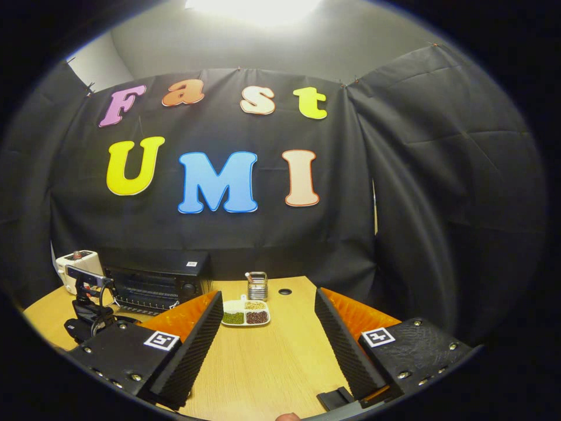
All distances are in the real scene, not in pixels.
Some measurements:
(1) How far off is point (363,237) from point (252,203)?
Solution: 22.2 inches.
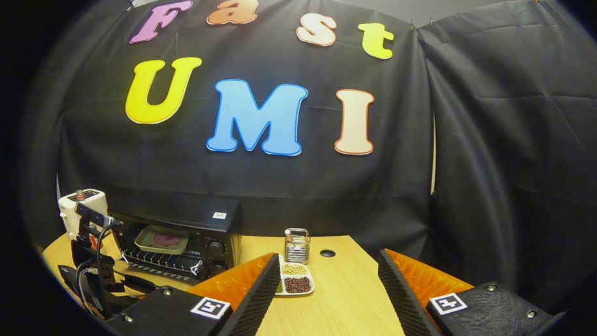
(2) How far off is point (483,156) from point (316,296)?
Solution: 33.0 inches.
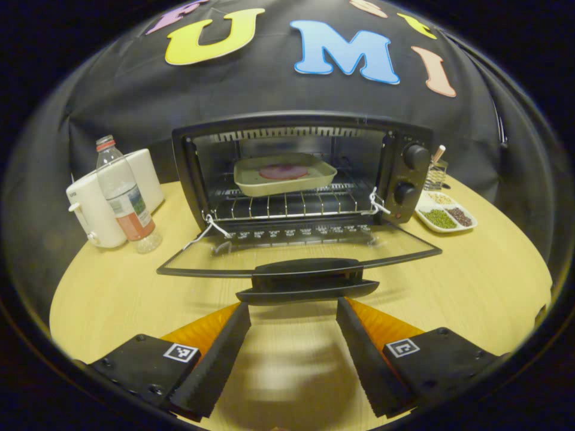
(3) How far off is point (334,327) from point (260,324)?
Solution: 3.2 inches.
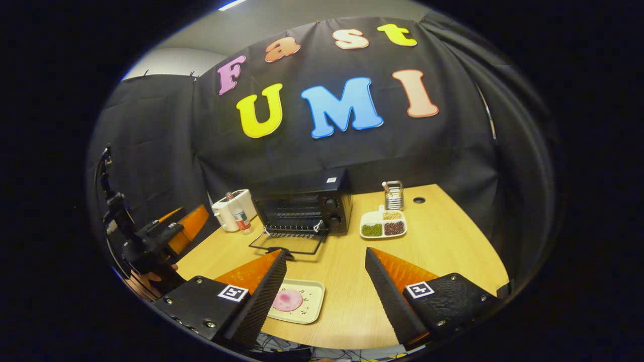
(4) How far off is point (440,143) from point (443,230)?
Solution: 17.4 inches.
